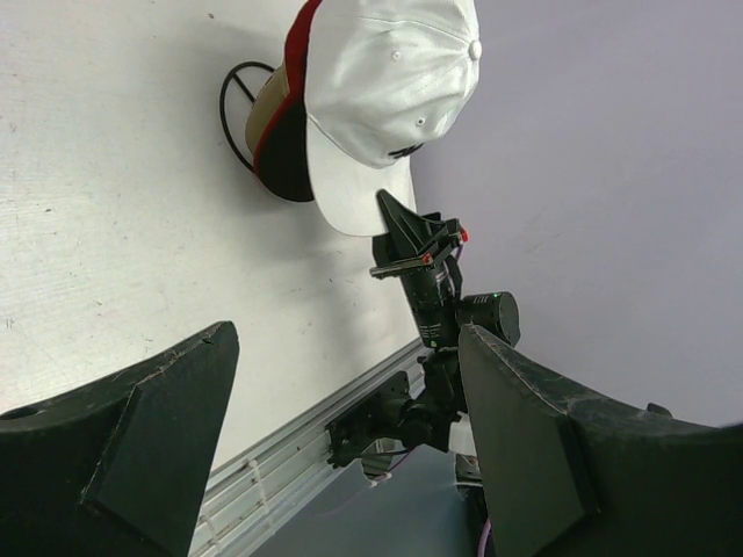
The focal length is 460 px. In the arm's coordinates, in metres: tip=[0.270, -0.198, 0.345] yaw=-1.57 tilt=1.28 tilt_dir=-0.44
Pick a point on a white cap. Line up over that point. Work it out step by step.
White cap: at (392, 66)
Where the gripper would land: (0, 345)
Offset right in the picture ≈ 0.170 m
Offset up in the picture ≈ 0.229 m
Picture right, in the arm's axes = (cos(yaw), sin(yaw)) = (cos(-1.57), sin(-1.57)) = (0.001, -1.000)
Picture up, in the arm's axes = (-sin(yaw), cos(yaw)) = (1.000, 0.001)
Move = offset right × picture right + offset up × picture up = 0.170 × (0.001, -1.000) + 0.229 × (1.000, 0.001) = (0.229, -0.170) m
Goal = tip + move = (0.270, -0.198) + (0.229, -0.170) = (0.499, -0.368) m
Distance to move = √(0.229² + (-0.170)²) = 0.285 m
Lined up before the move (within 0.02 m)? 0.285 ≥ 0.02, so no
